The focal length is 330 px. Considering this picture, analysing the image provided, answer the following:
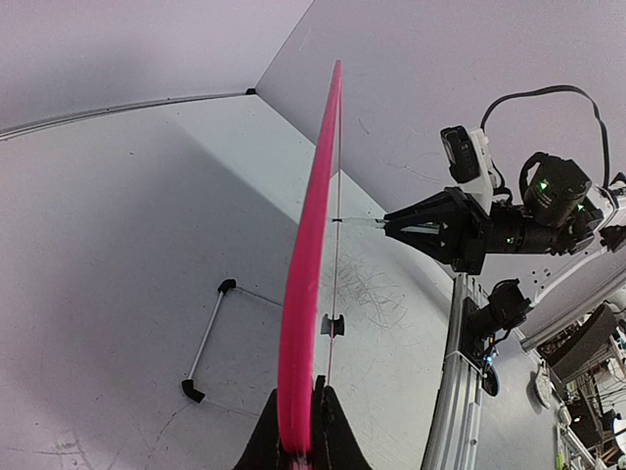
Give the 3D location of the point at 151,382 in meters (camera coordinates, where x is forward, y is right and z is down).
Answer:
(0.267, -0.144, 0.143)

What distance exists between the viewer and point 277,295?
1.421 ft

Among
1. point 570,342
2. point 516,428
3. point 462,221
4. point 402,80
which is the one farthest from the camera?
point 570,342

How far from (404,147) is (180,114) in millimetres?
507

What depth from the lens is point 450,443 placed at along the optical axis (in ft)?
1.301

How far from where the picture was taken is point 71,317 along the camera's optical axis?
256 mm

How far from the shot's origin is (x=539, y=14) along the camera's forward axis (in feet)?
1.617

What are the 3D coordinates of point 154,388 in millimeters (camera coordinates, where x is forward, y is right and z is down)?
(265, -141, 148)

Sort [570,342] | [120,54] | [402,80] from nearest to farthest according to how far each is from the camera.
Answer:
[120,54] → [402,80] → [570,342]

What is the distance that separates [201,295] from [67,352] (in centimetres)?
16.6

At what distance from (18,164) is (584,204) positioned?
2.294 feet

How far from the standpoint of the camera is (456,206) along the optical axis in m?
0.312

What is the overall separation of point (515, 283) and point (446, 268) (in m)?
0.235

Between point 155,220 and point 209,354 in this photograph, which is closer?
point 209,354

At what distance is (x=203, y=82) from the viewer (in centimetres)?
67.0

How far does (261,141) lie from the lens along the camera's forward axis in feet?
2.230

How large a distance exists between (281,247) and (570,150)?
0.675 meters

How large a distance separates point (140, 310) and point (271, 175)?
0.375 meters

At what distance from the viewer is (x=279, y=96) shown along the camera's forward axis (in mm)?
843

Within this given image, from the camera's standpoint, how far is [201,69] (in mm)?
628

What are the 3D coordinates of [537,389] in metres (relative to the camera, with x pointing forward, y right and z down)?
(0.641, 0.597, 0.410)

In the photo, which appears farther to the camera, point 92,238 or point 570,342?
point 570,342

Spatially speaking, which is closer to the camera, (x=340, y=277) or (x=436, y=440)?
(x=436, y=440)
